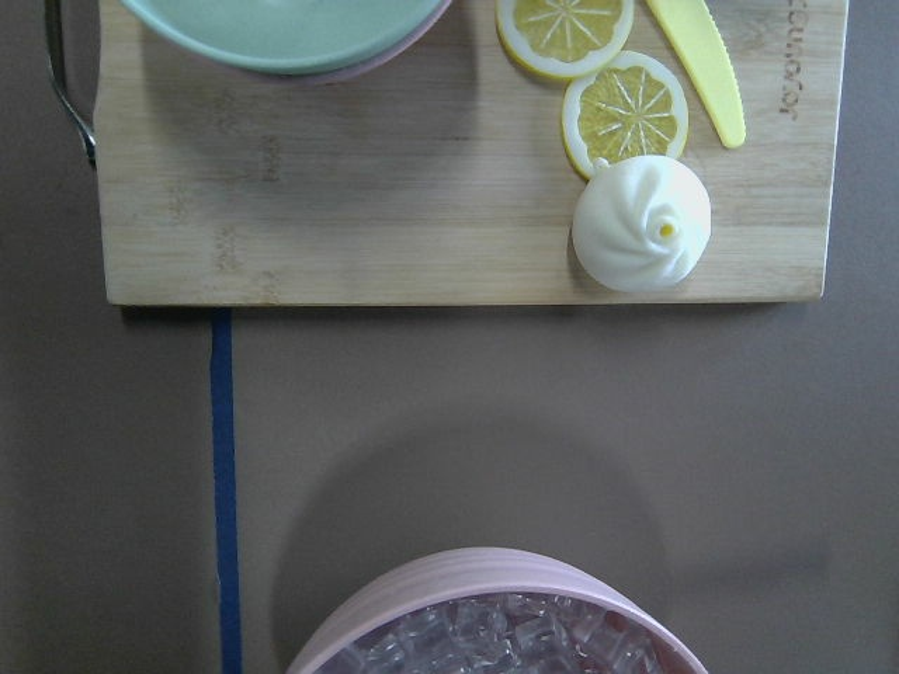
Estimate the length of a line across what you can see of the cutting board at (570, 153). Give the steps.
True span ~ 33.0 cm
Endpoints: (99, 153), (833, 153)
Span in the image = 833 - 99 = 734 px
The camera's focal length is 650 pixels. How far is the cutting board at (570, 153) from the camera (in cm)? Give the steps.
Distance = focal length * true span / span in the image = 650 * 33.0 / 734 = 29.2 cm
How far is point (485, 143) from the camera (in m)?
0.29
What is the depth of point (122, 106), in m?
0.27
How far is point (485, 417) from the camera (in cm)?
31.4
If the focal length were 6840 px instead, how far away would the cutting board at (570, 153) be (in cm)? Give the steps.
Distance = focal length * true span / span in the image = 6840 * 33.0 / 734 = 307.5 cm
